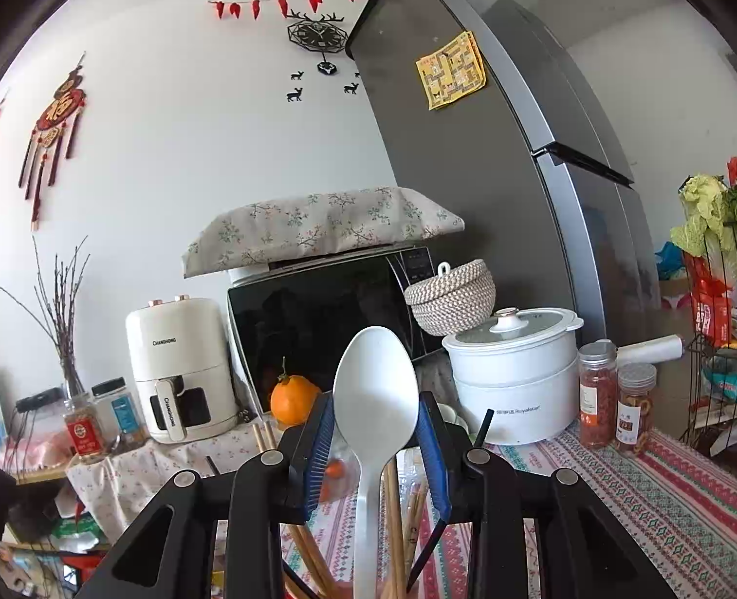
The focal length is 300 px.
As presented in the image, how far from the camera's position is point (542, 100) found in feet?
1.61

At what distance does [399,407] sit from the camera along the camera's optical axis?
0.11 metres

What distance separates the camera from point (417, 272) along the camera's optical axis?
0.66m

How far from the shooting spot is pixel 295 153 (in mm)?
916

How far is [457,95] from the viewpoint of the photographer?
0.65m

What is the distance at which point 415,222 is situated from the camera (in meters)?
0.64

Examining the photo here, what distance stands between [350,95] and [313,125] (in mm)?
257

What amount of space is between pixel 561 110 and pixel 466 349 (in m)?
0.68

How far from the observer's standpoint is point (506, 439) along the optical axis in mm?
382

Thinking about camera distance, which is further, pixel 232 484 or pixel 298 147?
pixel 298 147

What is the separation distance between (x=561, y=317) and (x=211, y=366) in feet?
2.14

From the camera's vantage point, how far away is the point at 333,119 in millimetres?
986

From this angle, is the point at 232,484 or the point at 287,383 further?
the point at 287,383

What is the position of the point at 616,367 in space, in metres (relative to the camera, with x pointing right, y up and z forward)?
(0.328, -0.082, 0.288)

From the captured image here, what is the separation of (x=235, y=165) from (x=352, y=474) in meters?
0.92

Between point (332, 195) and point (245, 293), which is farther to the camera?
point (332, 195)

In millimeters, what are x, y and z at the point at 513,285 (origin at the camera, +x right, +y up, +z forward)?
(359, 41, 686)
